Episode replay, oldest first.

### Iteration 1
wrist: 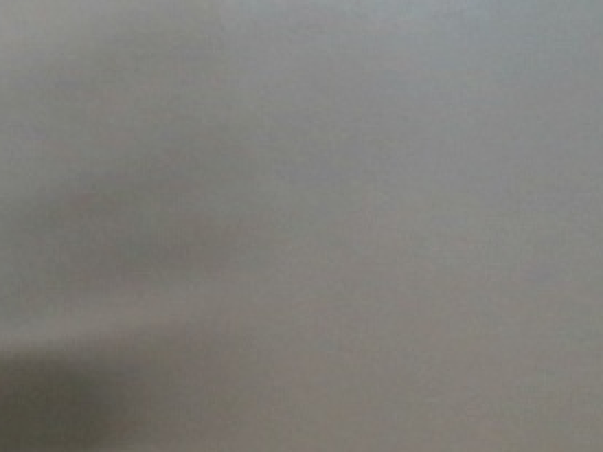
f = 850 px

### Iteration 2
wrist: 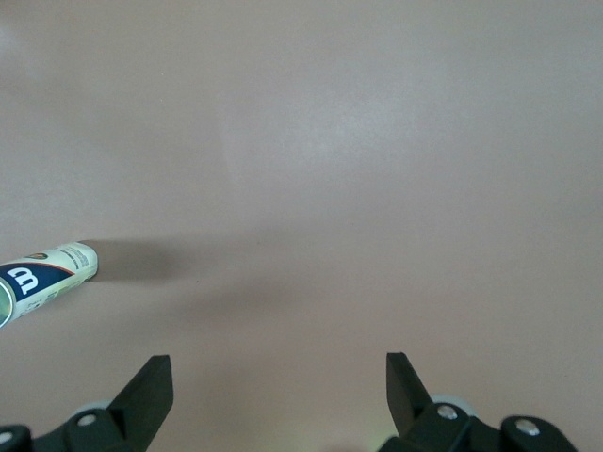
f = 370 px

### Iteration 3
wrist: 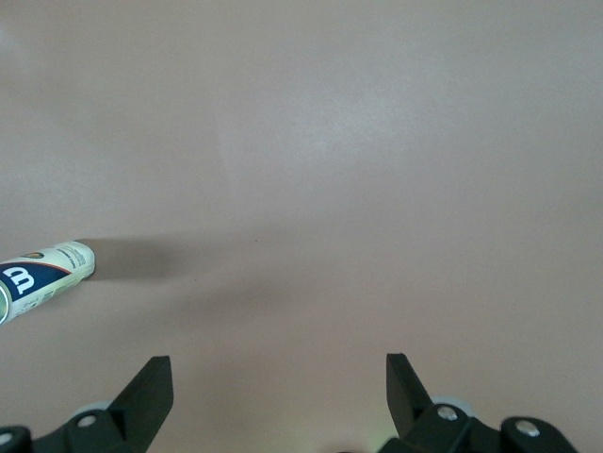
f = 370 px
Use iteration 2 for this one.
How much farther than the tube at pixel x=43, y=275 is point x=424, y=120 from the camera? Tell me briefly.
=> How much farther point x=424, y=120 is than the tube at pixel x=43, y=275 from the camera: 12.5 centimeters.
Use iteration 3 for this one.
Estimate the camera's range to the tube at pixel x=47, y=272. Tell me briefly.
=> Along the camera's viewing axis, the tube at pixel x=47, y=272 is 50.8 centimeters out.
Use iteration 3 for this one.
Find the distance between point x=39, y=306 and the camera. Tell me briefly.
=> Seen from the camera, point x=39, y=306 lies at a depth of 64.8 centimeters.
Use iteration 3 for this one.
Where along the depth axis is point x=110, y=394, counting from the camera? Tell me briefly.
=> Seen from the camera, point x=110, y=394 lies at a depth of 67.7 centimeters.
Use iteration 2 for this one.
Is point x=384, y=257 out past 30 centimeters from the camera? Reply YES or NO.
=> YES
